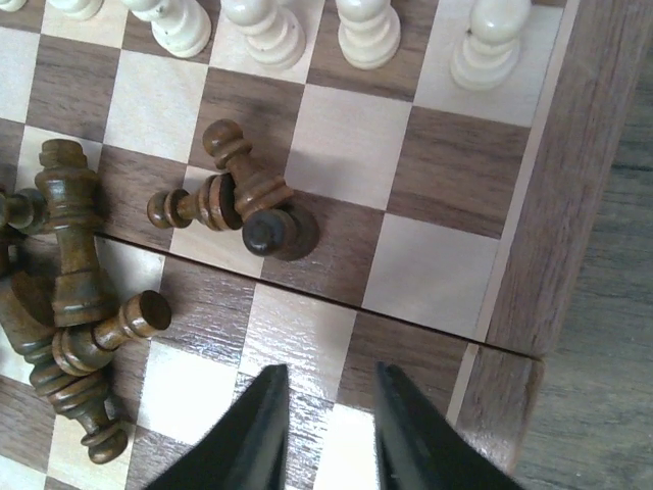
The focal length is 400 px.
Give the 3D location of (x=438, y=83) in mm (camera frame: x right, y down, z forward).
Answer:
(30, -43, 105)

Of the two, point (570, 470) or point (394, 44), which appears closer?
point (394, 44)

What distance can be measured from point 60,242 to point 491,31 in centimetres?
12.4

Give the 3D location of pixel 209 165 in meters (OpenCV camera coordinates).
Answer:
(-0.034, -0.024, 0.119)

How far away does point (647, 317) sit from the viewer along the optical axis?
0.396 feet

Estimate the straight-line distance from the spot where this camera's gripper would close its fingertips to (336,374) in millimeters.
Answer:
20

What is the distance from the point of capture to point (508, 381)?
0.105 meters

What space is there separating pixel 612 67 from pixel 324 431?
123 mm

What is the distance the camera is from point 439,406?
0.110 meters

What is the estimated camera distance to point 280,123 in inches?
4.49

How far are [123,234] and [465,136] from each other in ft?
0.349

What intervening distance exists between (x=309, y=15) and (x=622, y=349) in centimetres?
13.8

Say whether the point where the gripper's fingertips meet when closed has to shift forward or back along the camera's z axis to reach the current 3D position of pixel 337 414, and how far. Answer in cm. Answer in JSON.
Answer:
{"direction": "forward", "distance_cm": 2.0}

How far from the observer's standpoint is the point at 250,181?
10.1cm

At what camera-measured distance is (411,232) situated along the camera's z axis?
0.108 metres

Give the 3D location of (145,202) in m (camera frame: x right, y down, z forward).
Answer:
(-0.056, -0.013, 0.124)

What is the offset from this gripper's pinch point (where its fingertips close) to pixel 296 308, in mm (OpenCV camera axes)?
(-10, -16, 21)

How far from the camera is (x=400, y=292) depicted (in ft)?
0.360

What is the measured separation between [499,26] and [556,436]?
0.124 meters

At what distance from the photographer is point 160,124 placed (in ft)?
0.399

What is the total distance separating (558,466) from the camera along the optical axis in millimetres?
128

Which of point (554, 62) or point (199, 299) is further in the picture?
point (199, 299)

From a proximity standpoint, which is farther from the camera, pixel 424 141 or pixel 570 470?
pixel 570 470

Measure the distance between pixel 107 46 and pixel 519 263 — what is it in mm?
139

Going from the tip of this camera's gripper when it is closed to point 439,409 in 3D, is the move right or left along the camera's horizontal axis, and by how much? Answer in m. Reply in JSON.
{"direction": "right", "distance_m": 0.030}
